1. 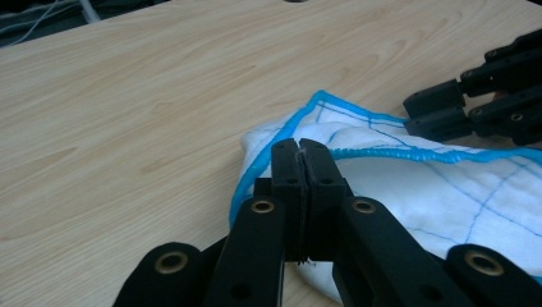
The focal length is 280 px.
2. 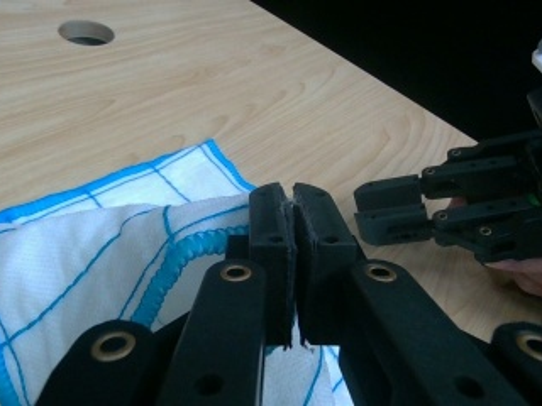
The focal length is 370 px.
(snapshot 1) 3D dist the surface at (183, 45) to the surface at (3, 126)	17.8 cm
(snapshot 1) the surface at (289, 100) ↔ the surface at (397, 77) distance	11.5 cm
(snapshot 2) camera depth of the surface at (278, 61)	40.9 cm
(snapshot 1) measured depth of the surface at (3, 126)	23.4 cm
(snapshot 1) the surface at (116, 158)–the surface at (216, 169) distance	7.9 cm
